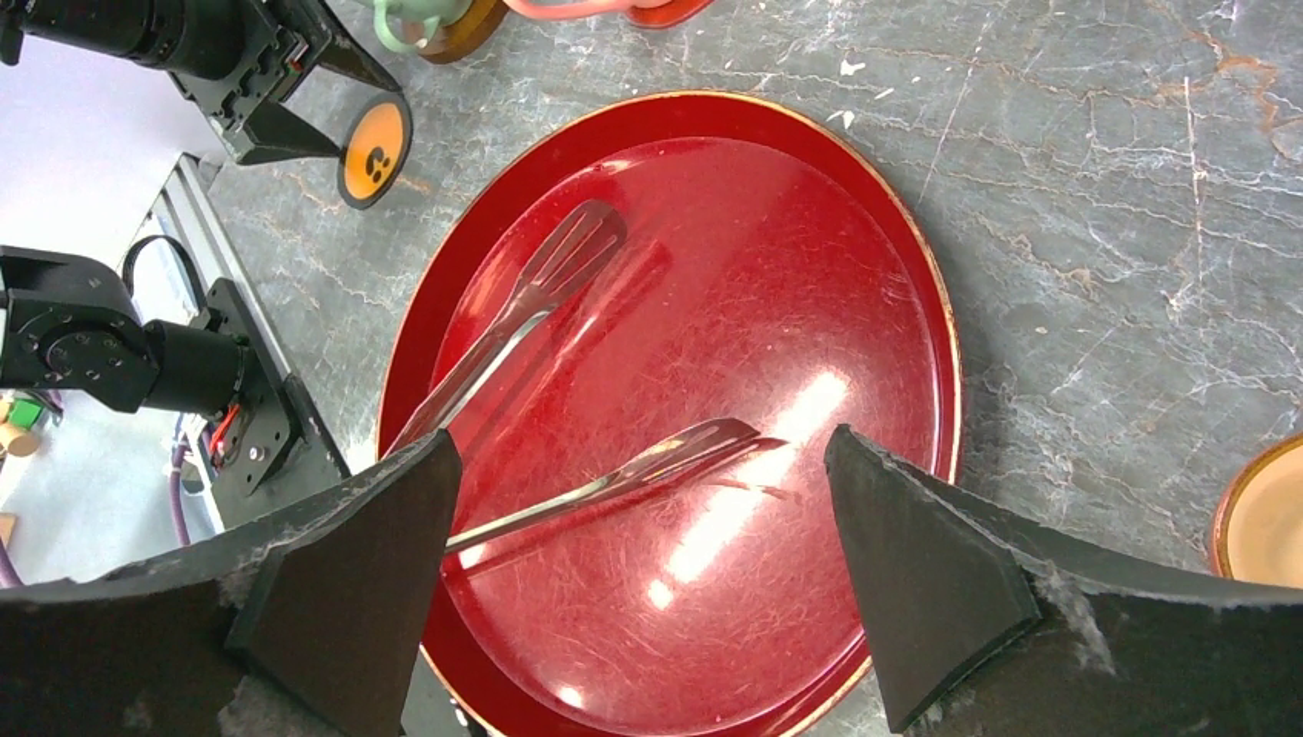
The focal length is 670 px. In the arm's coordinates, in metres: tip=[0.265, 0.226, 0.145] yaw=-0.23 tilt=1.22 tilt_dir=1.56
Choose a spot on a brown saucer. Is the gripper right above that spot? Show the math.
Brown saucer: pixel (1260, 510)
Spot straight below the gripper: (818, 491)
Error right in the picture ≈ 0.120 m
Error up in the picture ≈ -0.014 m
Picture right, in the arm's axes = (cos(yaw), sin(yaw)) = (cos(-0.23), sin(-0.23)) = (0.974, -0.228)
Picture up, in the arm's axes = (-sin(yaw), cos(yaw)) = (0.228, 0.974)
Move = error right × picture right + error up × picture up = 0.120 × (0.974, -0.228) + (-0.014) × (0.228, 0.974) = (0.114, -0.041) m
New position = tip + move = (0.265, 0.226) + (0.114, -0.041) = (0.379, 0.185) m
Length of the move = √(0.114² + (-0.041)²) = 0.121 m
Lined up (within 0.02 m)? 0.121 ≥ 0.02, so no
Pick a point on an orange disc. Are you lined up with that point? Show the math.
Orange disc: pixel (377, 146)
Spot straight below the gripper: (818, 491)
Error right in the picture ≈ -0.304 m
Error up in the picture ≈ 0.259 m
Picture right, in the arm's axes = (cos(yaw), sin(yaw)) = (cos(-0.23), sin(-0.23)) = (0.974, -0.228)
Picture up, in the arm's axes = (-sin(yaw), cos(yaw)) = (0.228, 0.974)
Move = error right × picture right + error up × picture up = -0.304 × (0.974, -0.228) + 0.259 × (0.228, 0.974) = (-0.237, 0.322) m
New position = tip + move = (0.265, 0.226) + (-0.237, 0.322) = (0.028, 0.548) m
Length of the move = √((-0.237)² + 0.322²) = 0.400 m
Lined up (within 0.02 m)? 0.400 ≥ 0.02, so no
